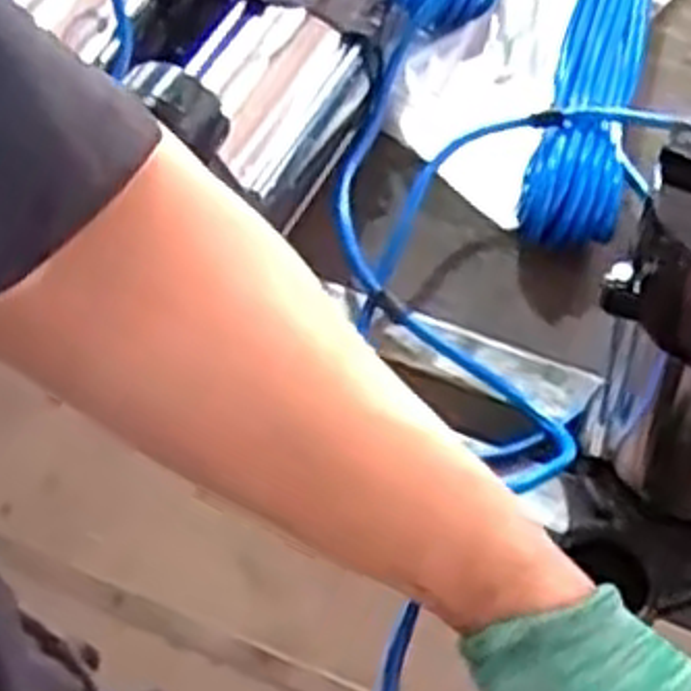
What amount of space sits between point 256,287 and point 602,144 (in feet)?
1.153

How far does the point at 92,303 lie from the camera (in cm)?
44.7

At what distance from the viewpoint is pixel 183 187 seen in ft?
1.452

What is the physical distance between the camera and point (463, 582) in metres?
0.480

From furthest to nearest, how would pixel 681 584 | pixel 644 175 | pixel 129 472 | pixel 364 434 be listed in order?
pixel 129 472
pixel 644 175
pixel 681 584
pixel 364 434

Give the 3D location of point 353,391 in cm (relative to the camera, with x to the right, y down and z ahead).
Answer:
(0.3, 1.6, 46.7)

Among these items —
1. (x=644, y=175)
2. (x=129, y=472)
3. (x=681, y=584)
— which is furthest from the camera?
(x=129, y=472)

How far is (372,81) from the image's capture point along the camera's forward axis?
2.568 ft

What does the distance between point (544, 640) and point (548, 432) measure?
211 millimetres

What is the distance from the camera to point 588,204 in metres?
0.744

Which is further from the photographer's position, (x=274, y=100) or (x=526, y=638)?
(x=274, y=100)

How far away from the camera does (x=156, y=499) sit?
163.4 cm

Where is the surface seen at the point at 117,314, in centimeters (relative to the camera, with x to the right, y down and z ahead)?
(-7.8, -1.1, 44.9)

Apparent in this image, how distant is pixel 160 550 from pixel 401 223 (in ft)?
3.147

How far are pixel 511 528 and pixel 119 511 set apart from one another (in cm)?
120.7

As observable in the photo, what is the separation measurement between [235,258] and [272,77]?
1.211 ft

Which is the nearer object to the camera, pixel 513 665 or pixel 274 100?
pixel 513 665

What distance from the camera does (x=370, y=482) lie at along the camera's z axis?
1.542 ft

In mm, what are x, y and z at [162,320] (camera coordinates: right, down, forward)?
(-62, -9, 448)

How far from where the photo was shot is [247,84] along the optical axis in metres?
0.796

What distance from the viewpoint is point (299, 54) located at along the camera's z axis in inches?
30.83

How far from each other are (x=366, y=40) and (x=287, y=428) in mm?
371

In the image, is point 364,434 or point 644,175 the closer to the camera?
point 364,434
